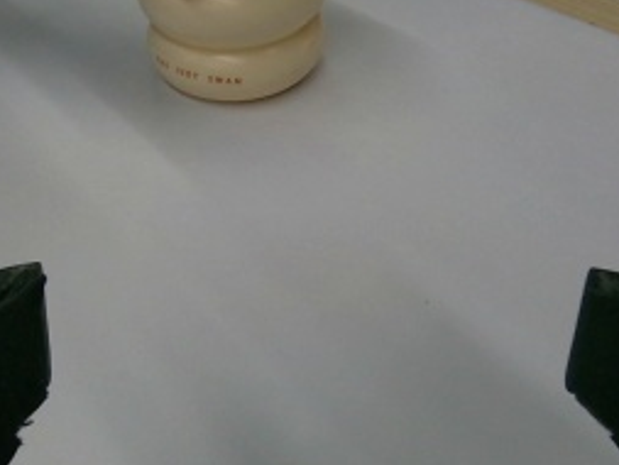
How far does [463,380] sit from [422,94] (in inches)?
6.76

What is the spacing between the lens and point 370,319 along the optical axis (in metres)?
0.21

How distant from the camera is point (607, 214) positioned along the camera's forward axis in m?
0.25

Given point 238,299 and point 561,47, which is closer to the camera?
point 238,299

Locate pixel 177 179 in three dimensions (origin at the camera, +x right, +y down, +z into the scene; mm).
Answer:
(-66, -26, 259)

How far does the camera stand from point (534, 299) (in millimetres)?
219

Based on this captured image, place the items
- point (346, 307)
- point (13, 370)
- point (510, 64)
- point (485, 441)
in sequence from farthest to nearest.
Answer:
point (510, 64)
point (346, 307)
point (485, 441)
point (13, 370)

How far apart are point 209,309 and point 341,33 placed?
0.22 metres

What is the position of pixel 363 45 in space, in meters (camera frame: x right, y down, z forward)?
(0.033, -0.117, 0.338)

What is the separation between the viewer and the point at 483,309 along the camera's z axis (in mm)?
216

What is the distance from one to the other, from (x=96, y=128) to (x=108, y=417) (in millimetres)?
165

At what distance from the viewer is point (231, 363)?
197 mm

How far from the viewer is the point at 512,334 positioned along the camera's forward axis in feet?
0.69

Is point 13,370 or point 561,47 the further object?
point 561,47

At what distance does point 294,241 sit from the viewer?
0.24 m

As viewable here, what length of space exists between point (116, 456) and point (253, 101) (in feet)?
0.65

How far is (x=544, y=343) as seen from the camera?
0.678 ft
